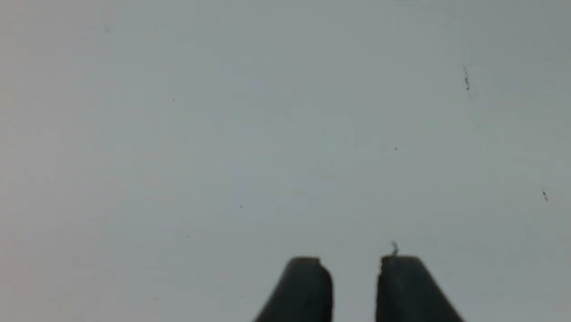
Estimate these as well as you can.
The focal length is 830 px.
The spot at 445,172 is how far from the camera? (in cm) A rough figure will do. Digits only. 32
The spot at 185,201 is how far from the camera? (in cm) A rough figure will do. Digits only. 31
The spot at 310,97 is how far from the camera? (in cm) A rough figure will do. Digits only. 35
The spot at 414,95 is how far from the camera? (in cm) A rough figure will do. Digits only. 36
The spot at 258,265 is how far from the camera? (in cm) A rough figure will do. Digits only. 29
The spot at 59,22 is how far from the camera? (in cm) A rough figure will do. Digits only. 39
